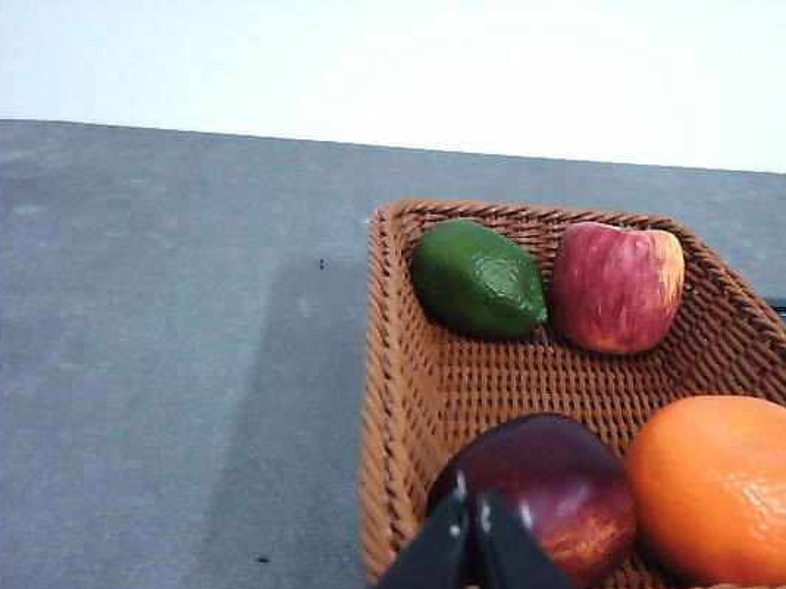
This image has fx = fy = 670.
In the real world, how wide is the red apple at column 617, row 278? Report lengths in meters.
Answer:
0.068
